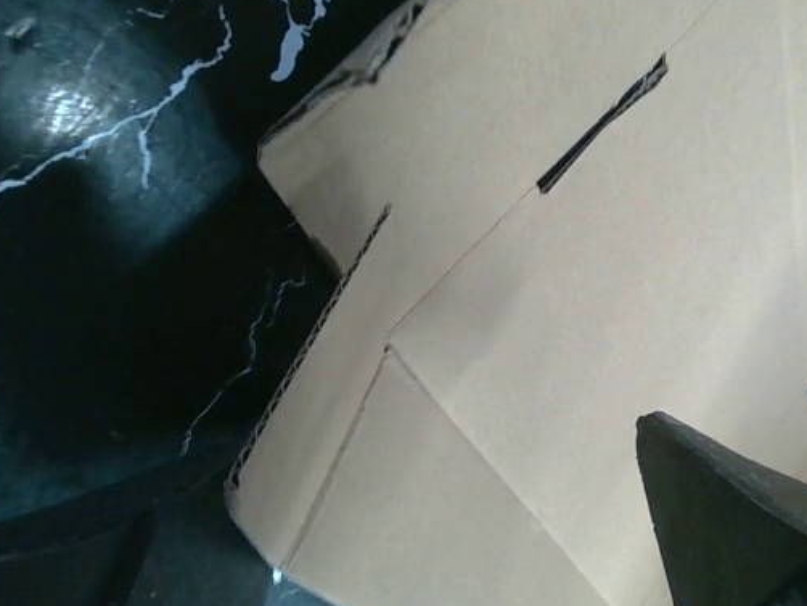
the cardboard located at [441, 476] from gripper fingertips (centimetres): 4.6
